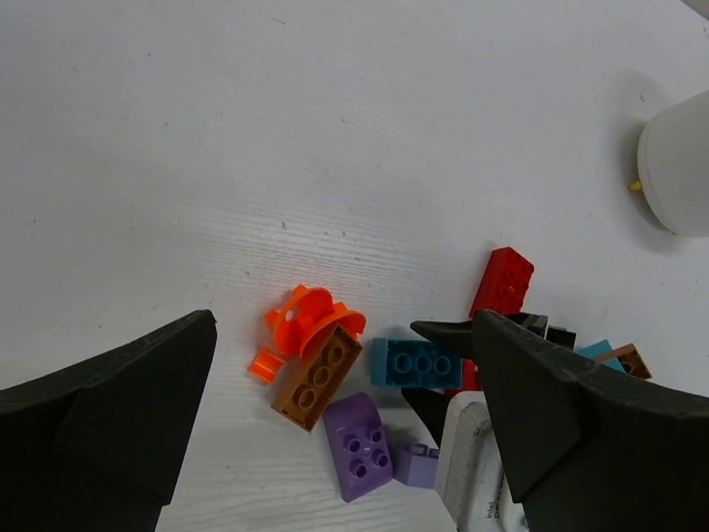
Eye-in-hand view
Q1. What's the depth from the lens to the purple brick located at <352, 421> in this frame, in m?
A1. Its depth is about 0.272 metres.

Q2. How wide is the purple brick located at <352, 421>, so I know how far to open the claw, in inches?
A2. 1.4 inches

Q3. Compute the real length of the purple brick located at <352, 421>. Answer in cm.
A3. Best guess, 5.7 centimetres.

